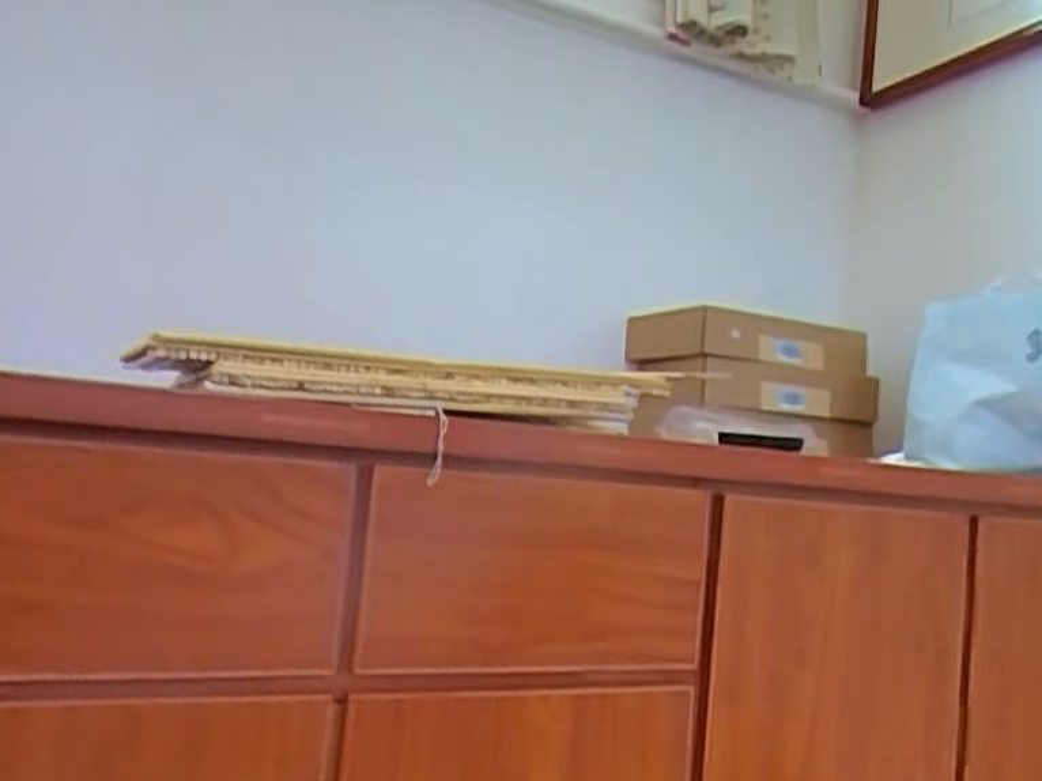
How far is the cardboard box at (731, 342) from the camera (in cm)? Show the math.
Opposite edges: (626, 333), (867, 343)
Actual size ≈ 41.1 cm
Size in the image = √((867 - 626)² + (343 - 333)²) = 241 px
Focal length ≈ 930 px
Distance = focal length · actual size / size in the image = 930 · 41.1 / 241 = 158.6 cm
